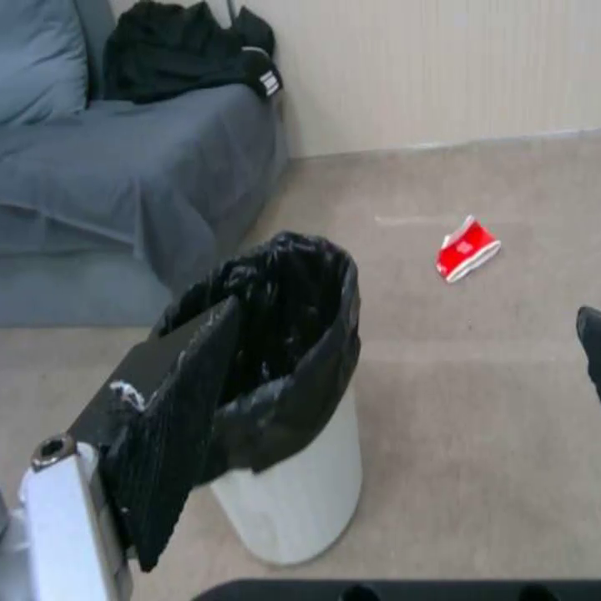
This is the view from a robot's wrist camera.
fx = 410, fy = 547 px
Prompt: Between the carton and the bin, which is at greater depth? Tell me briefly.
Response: I'd go with the carton.

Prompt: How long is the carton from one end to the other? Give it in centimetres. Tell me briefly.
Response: Best guess, 14.6cm.

